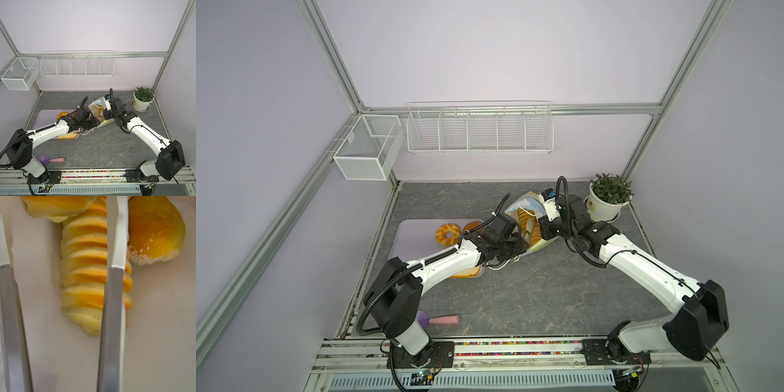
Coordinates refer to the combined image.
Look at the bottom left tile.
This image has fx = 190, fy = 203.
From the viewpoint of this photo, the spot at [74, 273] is 18.5 cm away.
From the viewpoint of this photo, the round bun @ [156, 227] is 18.8 cm away.
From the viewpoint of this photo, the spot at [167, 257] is 20.1 cm away.
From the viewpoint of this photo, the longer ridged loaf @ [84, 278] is 18.5 cm away.
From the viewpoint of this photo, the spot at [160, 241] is 19.0 cm away.
